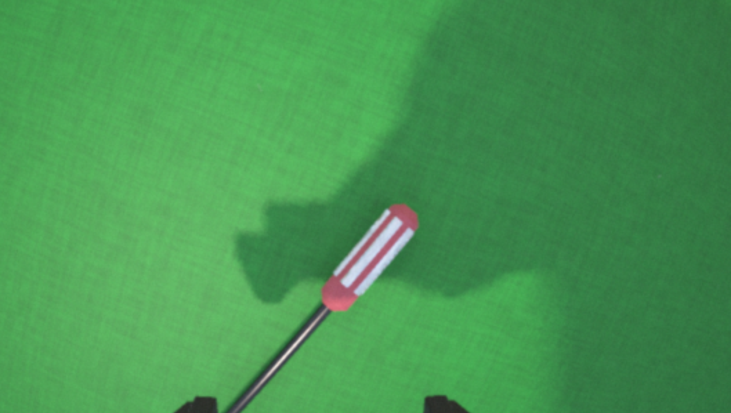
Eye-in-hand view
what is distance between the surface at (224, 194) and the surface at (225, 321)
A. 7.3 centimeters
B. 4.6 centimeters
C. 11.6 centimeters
B
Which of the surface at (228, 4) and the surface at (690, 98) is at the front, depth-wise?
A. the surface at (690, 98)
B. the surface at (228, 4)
B
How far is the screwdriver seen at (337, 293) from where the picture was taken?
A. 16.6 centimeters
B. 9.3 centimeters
A
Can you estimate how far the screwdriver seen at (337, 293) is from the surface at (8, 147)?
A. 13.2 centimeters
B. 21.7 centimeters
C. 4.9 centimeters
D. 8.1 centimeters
A
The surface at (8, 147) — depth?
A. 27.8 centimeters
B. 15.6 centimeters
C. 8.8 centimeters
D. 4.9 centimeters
B
